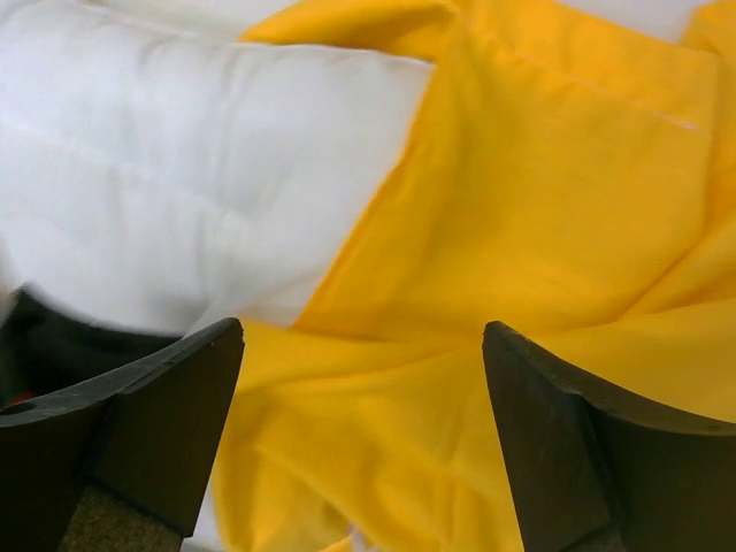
Question: Project the fingertip-to-pillow at [173, 150] vector onto the approach axis: how long is it (centimeters)? A rough figure will do. Format: JSON
Answer: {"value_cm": 18}

Question: how far ahead along the gripper direction is the pillowcase at [541, 219]
Measure in centimeters. A rough figure will do. Format: JSON
Answer: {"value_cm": 12}

Question: What's the left-right separation from the fingertips to the pillowcase at [541, 219] (centimeters)? A rough figure will do. Format: JSON Count left as positive.
Answer: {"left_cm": -11}

Question: My fingers vs the pillow at [173, 150]: how far apart, left to right (centimeters)? A rough figure will do. Format: JSON Count left as positive.
Answer: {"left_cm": 13}

